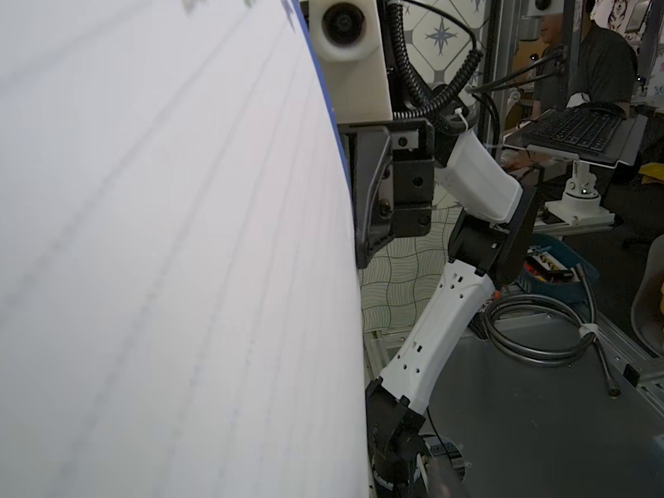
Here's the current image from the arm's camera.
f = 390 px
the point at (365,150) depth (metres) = 0.21
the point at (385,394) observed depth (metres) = 0.50
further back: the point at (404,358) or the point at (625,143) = point at (625,143)
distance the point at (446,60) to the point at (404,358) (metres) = 0.46
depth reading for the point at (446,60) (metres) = 0.64
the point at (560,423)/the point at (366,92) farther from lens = point at (560,423)
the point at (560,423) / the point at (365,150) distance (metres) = 0.62
